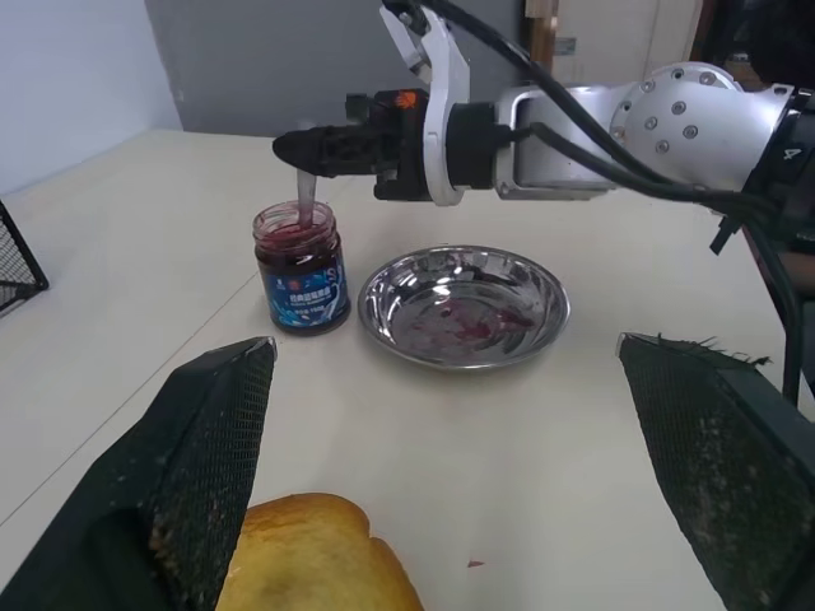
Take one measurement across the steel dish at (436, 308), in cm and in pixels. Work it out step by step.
Real size ≈ 13.7 cm
Endpoints: (358, 308), (569, 308)
Size in pixels = 569 − 358 = 211 px
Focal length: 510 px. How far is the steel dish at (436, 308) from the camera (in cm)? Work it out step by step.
Distance from the camera = focal length × real size / size in pixels = 510 × 13.7 / 211 = 33.1 cm
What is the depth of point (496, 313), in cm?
35.4
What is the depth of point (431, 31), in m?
0.251
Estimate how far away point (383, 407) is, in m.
0.291
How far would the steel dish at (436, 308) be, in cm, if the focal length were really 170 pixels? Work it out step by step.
Distance from the camera = focal length × real size / size in pixels = 170 × 13.7 / 211 = 11.0 cm
